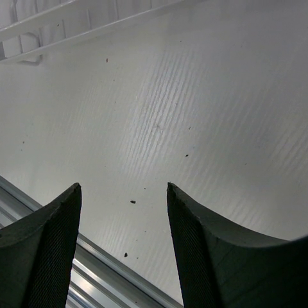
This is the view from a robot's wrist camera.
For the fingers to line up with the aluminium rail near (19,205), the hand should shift 15.5 centimetres left.
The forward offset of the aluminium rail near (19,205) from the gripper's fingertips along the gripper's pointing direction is 10.1 centimetres.
